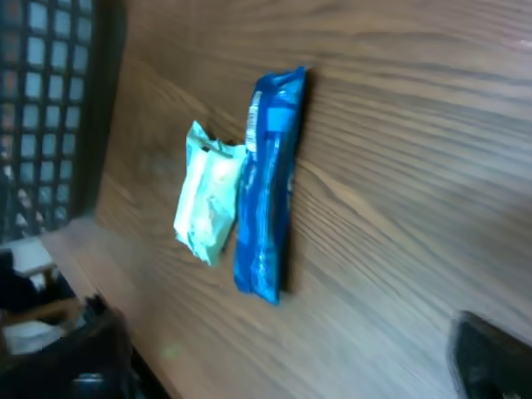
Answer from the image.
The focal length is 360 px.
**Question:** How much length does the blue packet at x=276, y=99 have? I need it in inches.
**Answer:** It comes to about 7.1 in.

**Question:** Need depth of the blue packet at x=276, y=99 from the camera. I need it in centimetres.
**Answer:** The camera is 26.9 cm from the blue packet at x=276, y=99.

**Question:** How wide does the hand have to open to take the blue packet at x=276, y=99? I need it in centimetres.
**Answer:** That'd be about 4.1 cm.

